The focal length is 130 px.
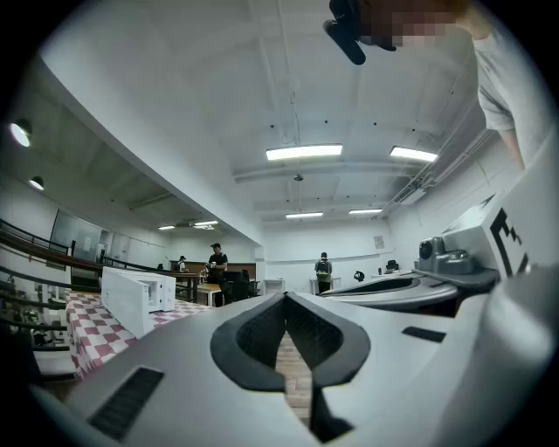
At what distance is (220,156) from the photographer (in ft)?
8.459

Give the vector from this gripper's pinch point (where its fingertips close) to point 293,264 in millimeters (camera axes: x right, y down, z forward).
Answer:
(426, 1527, 5065)

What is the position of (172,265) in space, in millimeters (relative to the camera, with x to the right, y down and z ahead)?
(-4959, 1814, 4827)

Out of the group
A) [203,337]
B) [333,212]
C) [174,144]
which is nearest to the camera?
[203,337]

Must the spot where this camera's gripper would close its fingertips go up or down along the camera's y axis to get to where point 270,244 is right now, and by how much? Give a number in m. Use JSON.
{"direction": "down", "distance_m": 0.719}

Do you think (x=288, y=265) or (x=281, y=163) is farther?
(x=288, y=265)

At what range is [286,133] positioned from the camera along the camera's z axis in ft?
7.635

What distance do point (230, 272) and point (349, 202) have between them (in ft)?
14.408

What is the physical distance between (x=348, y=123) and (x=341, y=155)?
2.762 feet

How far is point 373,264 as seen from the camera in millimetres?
4787

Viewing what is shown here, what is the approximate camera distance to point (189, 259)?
500.9cm

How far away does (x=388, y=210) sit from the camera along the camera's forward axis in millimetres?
4807

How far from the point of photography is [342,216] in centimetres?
522.7

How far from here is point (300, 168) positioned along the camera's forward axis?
3.115m

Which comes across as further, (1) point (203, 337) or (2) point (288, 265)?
(2) point (288, 265)

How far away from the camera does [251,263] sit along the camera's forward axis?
5272 millimetres

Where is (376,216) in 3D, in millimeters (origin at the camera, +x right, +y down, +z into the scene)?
(4227, -402, 5226)

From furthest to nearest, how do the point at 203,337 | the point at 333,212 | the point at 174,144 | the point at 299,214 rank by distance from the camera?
the point at 333,212 → the point at 299,214 → the point at 174,144 → the point at 203,337

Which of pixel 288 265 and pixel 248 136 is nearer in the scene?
pixel 248 136

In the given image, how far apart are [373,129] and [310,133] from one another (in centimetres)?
137.7

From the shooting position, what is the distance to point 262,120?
206.9 cm

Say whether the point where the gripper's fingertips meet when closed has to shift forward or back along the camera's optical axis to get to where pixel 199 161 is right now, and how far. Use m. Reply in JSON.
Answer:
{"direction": "forward", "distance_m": 1.880}

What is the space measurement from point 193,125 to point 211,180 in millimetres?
1079

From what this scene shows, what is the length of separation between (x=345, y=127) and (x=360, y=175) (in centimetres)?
132.3

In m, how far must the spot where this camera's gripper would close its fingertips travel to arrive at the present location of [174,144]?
2.371

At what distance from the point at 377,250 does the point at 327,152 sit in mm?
5042

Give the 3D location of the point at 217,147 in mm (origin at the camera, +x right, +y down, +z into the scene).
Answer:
(-1389, -1683, 2403)
